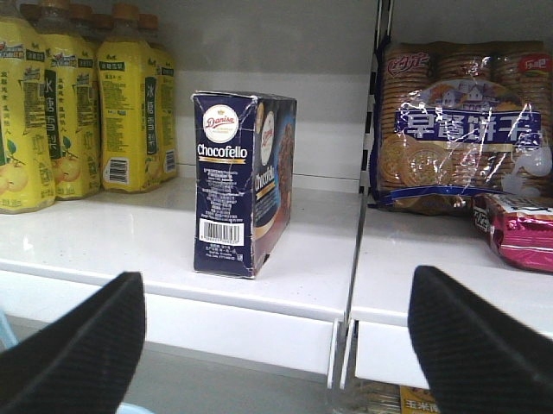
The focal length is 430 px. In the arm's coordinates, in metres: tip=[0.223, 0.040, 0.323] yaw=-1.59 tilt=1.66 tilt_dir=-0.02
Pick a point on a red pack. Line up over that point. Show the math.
Red pack: pixel (518, 228)
Spot straight below the gripper: below the image
Gap right in the image: about 0.173 m
Gap up in the image: about 0.172 m
Image right, in the arm's axes = (cos(yaw), sin(yaw)) = (cos(-1.59), sin(-1.59)) = (-0.019, -1.000)
Image up, in the arm's axes = (-sin(yaw), cos(yaw)) = (1.000, -0.019)
Move = gap right * image right + gap up * image up = 0.173 * (-0.019, -1.000) + 0.172 * (1.000, -0.019) = (0.169, -0.176) m
Goal = tip + move = (0.223, 0.040) + (0.169, -0.176) = (0.392, -0.136) m
Distance to move = sqrt(0.169^2 + (-0.176)^2) = 0.244 m
Lined up to begin with (within 0.02 m)? 0.244 >= 0.02, so no
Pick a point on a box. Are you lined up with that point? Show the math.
Box: pixel (242, 181)
Spot straight below the gripper: below the image
Gap right in the image: about -0.019 m
Gap up in the image: about 0.155 m
Image right, in the arm's axes = (cos(yaw), sin(yaw)) = (cos(-1.59), sin(-1.59)) = (-0.019, -1.000)
Image up, in the arm's axes = (-sin(yaw), cos(yaw)) = (1.000, -0.019)
Move = gap right * image right + gap up * image up = -0.019 * (-0.019, -1.000) + 0.155 * (1.000, -0.019) = (0.155, 0.016) m
Goal = tip + move = (0.223, 0.040) + (0.155, 0.016) = (0.378, 0.056) m
Distance to move = sqrt(0.155^2 + 0.016^2) = 0.156 m
Lined up (within 0.02 m)? 0.156 >= 0.02, so no
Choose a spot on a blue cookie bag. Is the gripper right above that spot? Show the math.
Blue cookie bag: pixel (458, 130)
Spot straight below the gripper: below the image
Gap right in the image: about 0.192 m
Gap up in the image: about 0.334 m
Image right, in the arm's axes = (cos(yaw), sin(yaw)) = (cos(-1.59), sin(-1.59)) = (-0.019, -1.000)
Image up, in the arm's axes = (-sin(yaw), cos(yaw)) = (1.000, -0.019)
Move = gap right * image right + gap up * image up = 0.192 * (-0.019, -1.000) + 0.334 * (1.000, -0.019) = (0.330, -0.198) m
Goal = tip + move = (0.223, 0.040) + (0.330, -0.198) = (0.553, -0.158) m
Distance to move = sqrt(0.330^2 + (-0.198)^2) = 0.385 m
Lined up (within 0.02 m)? 0.385 >= 0.02, so no
